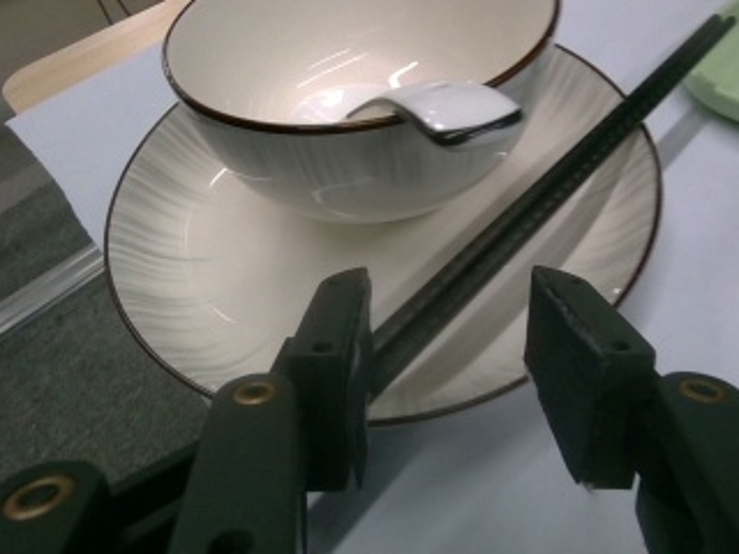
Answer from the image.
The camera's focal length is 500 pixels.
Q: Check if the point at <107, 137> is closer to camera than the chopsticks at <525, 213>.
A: No
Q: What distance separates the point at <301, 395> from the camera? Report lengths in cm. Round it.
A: 8 cm
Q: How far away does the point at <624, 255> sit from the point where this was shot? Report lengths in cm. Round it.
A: 14 cm
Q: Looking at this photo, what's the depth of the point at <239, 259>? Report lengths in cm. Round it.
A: 19 cm
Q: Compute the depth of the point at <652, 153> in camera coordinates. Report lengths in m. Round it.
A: 0.15 m
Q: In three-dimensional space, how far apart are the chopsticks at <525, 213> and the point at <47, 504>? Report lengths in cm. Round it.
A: 12 cm
